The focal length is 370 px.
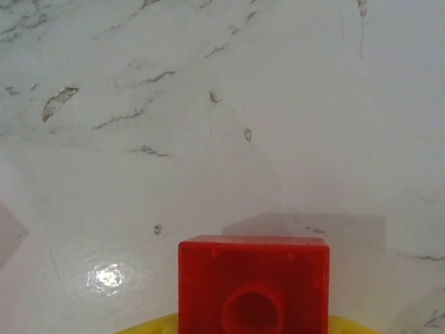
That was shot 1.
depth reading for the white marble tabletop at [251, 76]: 10.3 cm
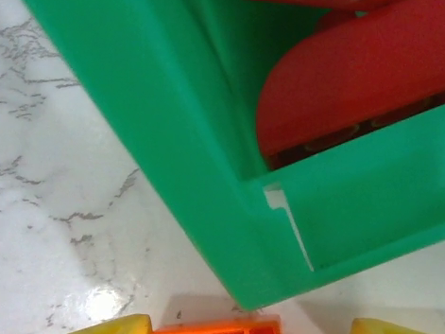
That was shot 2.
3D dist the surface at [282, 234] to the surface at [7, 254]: 9.5 cm
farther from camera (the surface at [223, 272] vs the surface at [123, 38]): The surface at [223, 272]
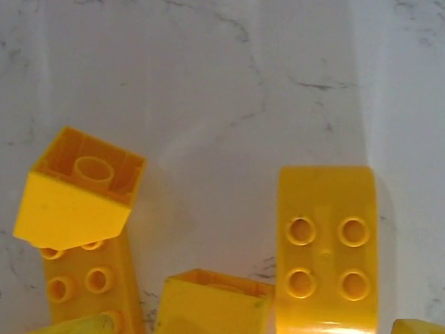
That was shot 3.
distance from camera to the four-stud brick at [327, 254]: 11.2 cm
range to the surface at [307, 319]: 11.0 cm
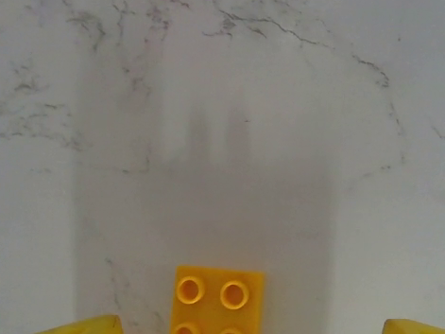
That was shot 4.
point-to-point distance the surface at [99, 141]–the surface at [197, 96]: 4.8 cm
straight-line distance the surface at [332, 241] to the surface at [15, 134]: 15.4 cm
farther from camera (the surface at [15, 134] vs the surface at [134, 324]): The surface at [15, 134]
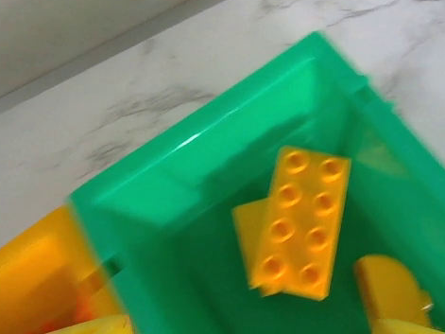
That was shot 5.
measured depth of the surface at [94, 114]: 25.7 cm
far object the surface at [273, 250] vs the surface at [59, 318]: The surface at [59, 318]
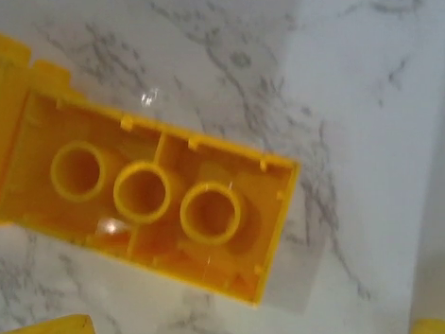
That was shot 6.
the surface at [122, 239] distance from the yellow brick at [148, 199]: 1.1 cm
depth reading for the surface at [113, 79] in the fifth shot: 26.3 cm
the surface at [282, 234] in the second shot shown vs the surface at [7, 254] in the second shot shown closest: The surface at [282, 234] in the second shot shown
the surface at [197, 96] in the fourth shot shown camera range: 16.0 cm
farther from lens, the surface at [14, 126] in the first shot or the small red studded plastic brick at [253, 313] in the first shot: The surface at [14, 126] in the first shot
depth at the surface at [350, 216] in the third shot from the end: 13.0 cm
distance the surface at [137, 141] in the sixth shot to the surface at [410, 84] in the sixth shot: 7.3 cm
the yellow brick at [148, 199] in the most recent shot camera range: 9.2 cm
